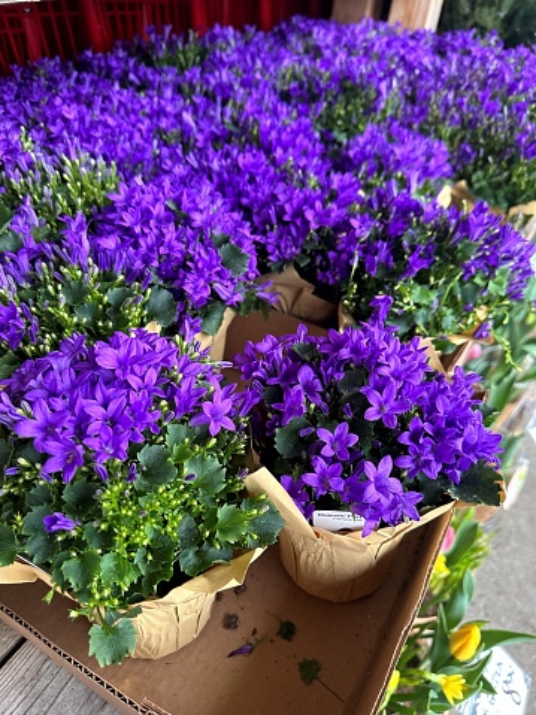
Need depth of the green leaf at pixel (439, 642) from the camera.
684 mm
Of the point at (429, 248) and the purple flower at pixel (385, 405), which has the smaller depth?
the purple flower at pixel (385, 405)
Could you tell me how far apart the serrated green leaf at pixel (478, 485) and the white plant label at pixel (336, 520) really are?
98 mm
How far from the camera would you say the potted flowering plant at pixel (362, 448) is?
547 mm
Can you tell how far the point at (450, 457) is from the camera?
528 mm
At what distance from the camera does the brown kraft paper wrapper at pixel (332, 550) appear?
577 mm
Using depth, how far is the purple flower at pixel (385, 405) from the green leaf at pixel (439, 642)?
268 mm
Under 1000 mm from the camera, the white plant label?
yes
